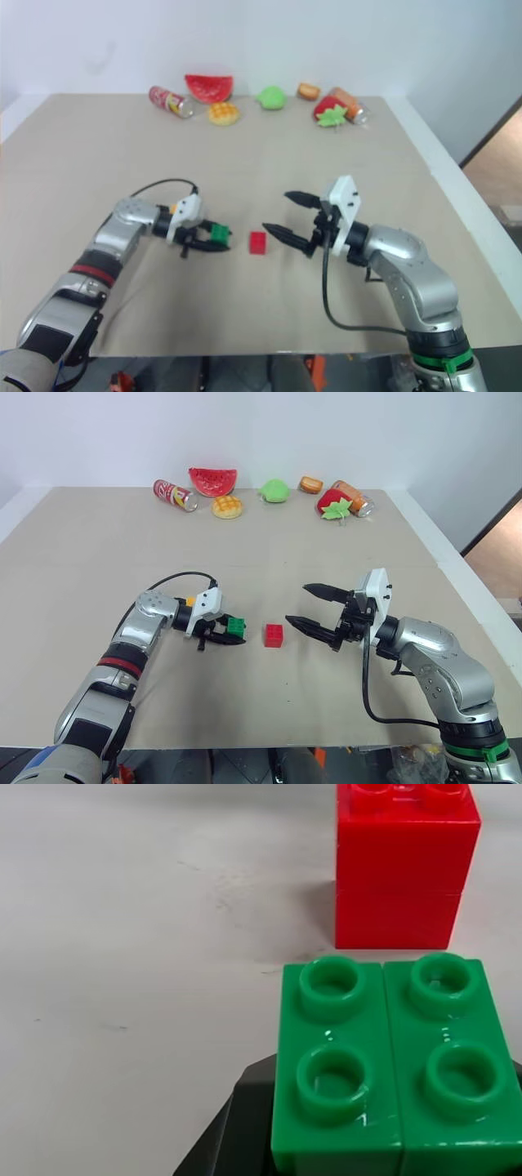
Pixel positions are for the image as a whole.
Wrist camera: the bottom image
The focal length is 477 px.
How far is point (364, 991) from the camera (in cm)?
7.4
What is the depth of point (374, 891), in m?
0.12
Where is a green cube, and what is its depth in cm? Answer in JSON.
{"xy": [400, 1075], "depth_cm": 6.8}
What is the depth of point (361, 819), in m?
0.10
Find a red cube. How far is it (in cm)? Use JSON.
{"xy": [405, 857], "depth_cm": 11.1}
